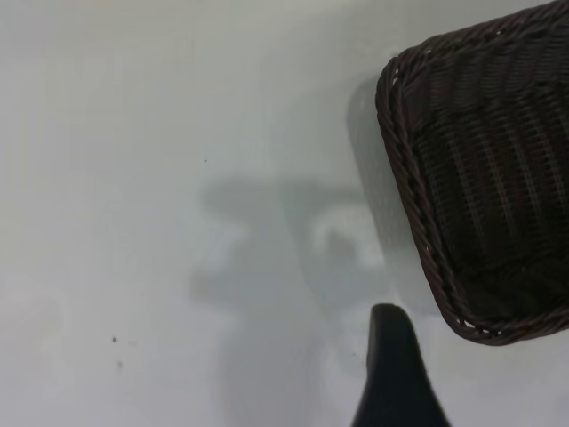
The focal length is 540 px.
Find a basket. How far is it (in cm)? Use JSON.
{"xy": [479, 161], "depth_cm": 44.1}
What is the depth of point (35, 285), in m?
0.447
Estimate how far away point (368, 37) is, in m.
0.452
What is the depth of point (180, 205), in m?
0.449
